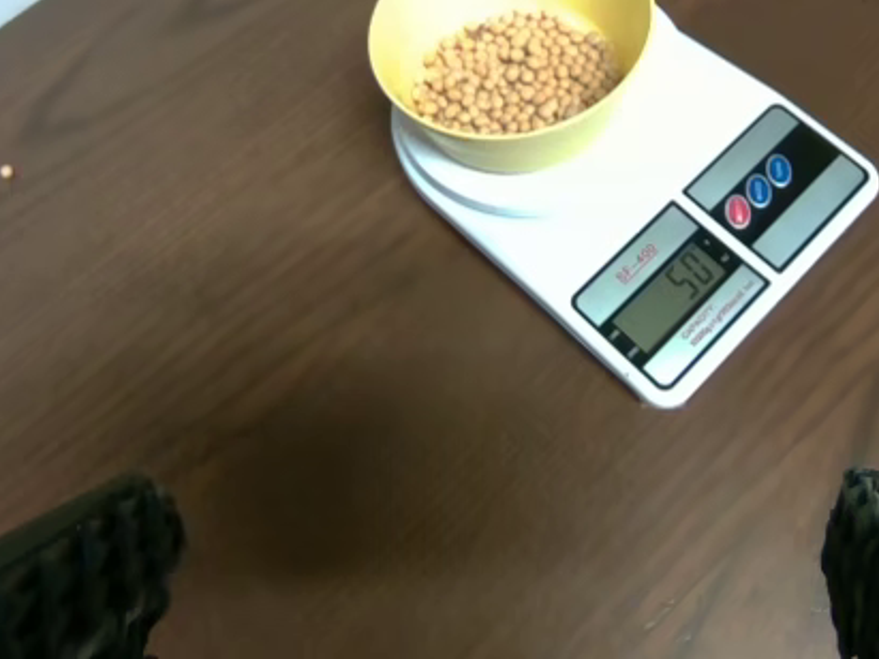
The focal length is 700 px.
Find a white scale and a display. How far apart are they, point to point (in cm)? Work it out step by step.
White scale: pixel (657, 238), depth ≈ 30.3 cm
Display: pixel (689, 277), depth ≈ 29.6 cm
Gap in the image plane ≈ 2.1 cm
Depth gap = 30.3 − 29.6 = 0.7 cm
Total distance = √(gap in the image plane² + depth gap²) = √(2.1² + 0.7²) = 2.2 cm
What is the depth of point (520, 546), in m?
0.273
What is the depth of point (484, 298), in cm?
32.2
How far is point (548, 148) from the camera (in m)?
0.275
